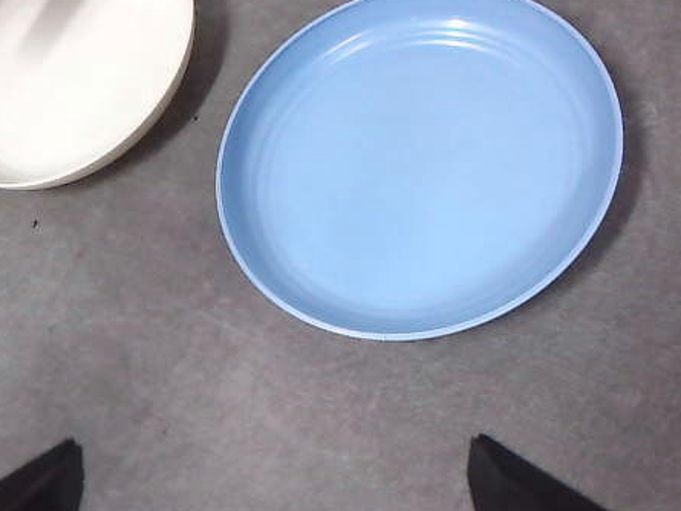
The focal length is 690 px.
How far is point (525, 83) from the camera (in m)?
0.357
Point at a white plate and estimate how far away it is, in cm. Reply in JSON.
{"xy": [66, 58], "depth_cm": 46.5}
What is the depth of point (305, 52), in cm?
39.0
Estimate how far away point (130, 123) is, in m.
0.427
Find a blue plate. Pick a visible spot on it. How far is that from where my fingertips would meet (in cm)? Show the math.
Where the fingertips would meet: at (280, 460), depth ~ 12.3 cm
Blue plate: at (424, 159), depth ~ 36.4 cm
Forward = object depth - fingertip depth = 36.4 - 12.3 = 24.1 cm
Right of the fingertips ~ 7.8 cm
Down from the fingertips ~ -10.1 cm
Total distance = sqrt(forward**2 + right**2 + down**2) = sqrt(24.1**2 + 7.8**2 + (-10.1)**2) = 27.3 cm
